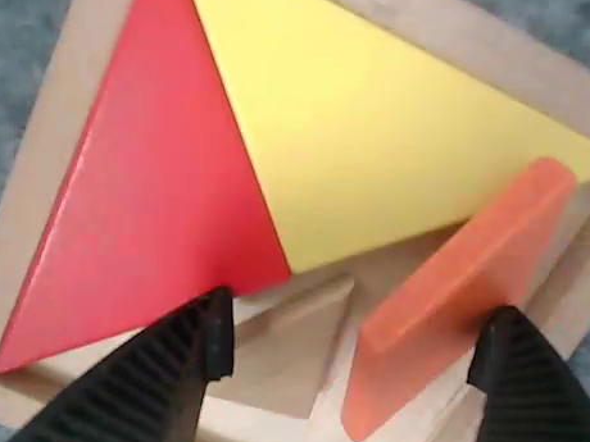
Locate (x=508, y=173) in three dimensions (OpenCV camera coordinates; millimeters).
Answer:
(41, -9, 114)

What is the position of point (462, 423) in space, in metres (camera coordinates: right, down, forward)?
(0.040, 0.048, 0.139)

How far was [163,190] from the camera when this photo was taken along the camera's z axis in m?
0.112

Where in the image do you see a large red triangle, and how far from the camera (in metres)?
[140, 215], 0.114 metres

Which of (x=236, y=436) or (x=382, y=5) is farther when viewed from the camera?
(x=236, y=436)

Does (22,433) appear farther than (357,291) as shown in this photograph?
No

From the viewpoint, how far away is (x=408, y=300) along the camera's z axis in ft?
0.351

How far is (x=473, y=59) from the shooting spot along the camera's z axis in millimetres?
108

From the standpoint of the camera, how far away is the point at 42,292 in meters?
0.118

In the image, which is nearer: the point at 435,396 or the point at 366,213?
the point at 366,213

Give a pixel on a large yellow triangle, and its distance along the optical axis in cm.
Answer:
[364,151], 11.1 cm

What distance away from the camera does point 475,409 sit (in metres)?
0.137

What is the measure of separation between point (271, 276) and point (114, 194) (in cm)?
3.5

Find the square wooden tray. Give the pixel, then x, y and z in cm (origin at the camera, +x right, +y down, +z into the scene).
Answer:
(19, 208), at (-5.4, -0.3, 11.3)

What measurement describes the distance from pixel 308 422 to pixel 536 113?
3.35 inches

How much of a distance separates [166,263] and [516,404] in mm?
69

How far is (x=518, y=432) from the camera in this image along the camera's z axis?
8.7 centimetres

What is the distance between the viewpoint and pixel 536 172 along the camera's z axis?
0.108 meters

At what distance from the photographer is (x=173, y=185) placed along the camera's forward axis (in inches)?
4.41
